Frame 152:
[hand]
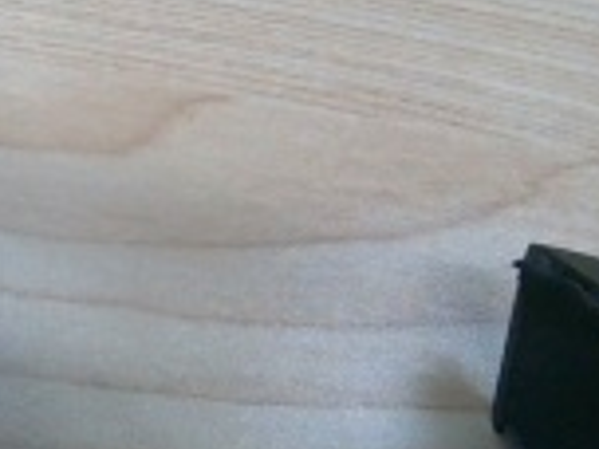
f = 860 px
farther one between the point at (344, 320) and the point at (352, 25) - The point at (352, 25)
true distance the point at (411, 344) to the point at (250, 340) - 2 centimetres
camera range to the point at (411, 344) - 12 centimetres
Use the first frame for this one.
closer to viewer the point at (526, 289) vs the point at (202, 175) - The point at (526, 289)
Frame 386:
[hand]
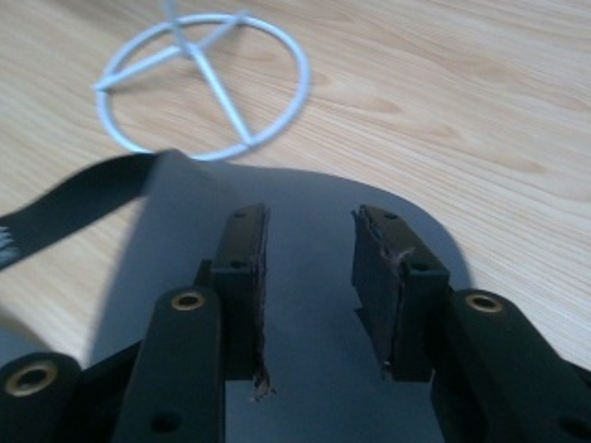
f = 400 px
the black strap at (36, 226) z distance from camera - 21 centimetres
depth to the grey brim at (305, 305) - 19 centimetres
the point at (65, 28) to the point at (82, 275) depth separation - 10 centimetres
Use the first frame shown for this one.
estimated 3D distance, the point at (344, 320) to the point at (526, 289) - 3 centimetres
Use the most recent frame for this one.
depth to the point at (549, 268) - 20 centimetres
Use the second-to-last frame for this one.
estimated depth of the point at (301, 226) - 13 centimetres
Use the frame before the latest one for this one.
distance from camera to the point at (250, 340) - 12 centimetres
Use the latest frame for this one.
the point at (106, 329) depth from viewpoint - 18 centimetres
